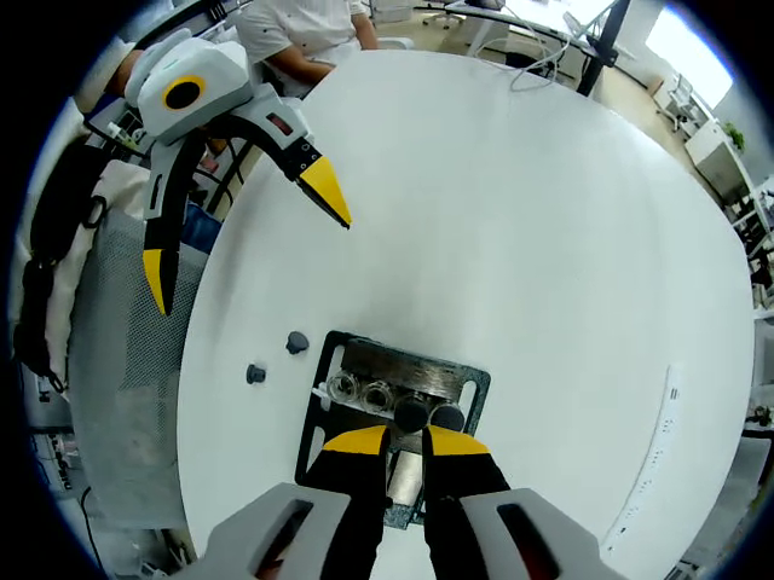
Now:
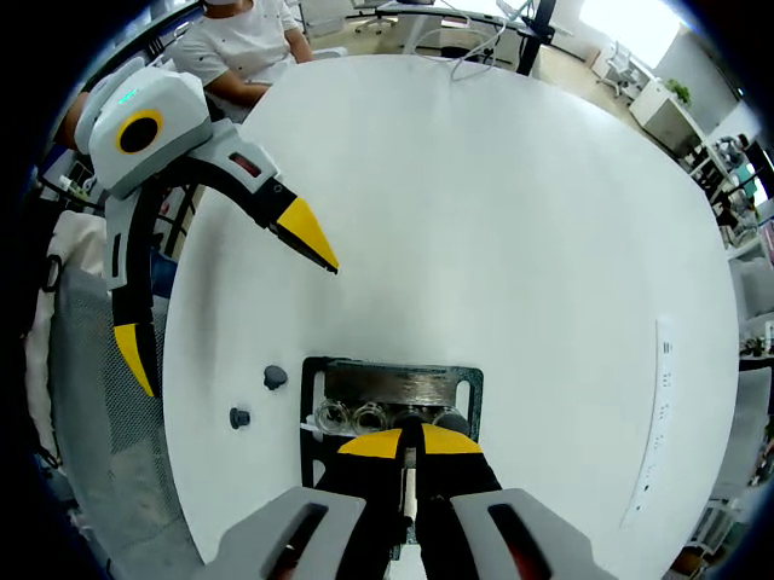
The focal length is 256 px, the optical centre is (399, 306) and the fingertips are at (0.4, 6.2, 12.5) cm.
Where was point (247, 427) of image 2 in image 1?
[261, 384]
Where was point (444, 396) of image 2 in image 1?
[449, 390]
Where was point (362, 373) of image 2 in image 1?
[379, 354]
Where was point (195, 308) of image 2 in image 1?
[230, 265]
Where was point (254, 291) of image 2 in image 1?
[290, 260]
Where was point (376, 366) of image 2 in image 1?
[393, 350]
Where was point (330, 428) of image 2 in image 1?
[339, 397]
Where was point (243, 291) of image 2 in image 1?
[279, 258]
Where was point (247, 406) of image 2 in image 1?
[264, 365]
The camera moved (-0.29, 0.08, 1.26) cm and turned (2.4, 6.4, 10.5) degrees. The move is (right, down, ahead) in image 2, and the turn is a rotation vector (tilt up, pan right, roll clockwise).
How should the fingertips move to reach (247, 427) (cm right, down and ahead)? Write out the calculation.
Match in image 1: (261, 384)
Lens distortion: too large to triangulate
Estimated depth ≈ 17.6 cm
Right of the camera ≈ -13.2 cm
Down from the camera ≈ 10.5 cm
From the fingertips = (right, down, depth) - fingertips = (-13.2, 10.5, 17.6) - (0.4, 6.2, 12.5) = (-13.6, 4.3, 5.1) cm
If I closed now, would that point be between the fingertips? no
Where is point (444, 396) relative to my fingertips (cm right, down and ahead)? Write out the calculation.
Match in image 1: (449, 390)
Lens distortion: small
Corrected for the turn = (449, 390) rotated by (-2.4, -6.4, -10.5) degrees = (436, 392)
Shift in x = 436 - 444 = -8 px, too small to triangulate
Estimated depth ≈ 14.3 cm
Right of the camera ≈ 2.6 cm
Down from the camera ≈ 5.3 cm
From the fingertips = (right, down, depth) - fingertips = (2.6, 5.3, 14.3) - (0.4, 6.2, 12.5) = (2.2, -0.9, 1.8) cm
If I closed now, would that point be between the fingertips? no
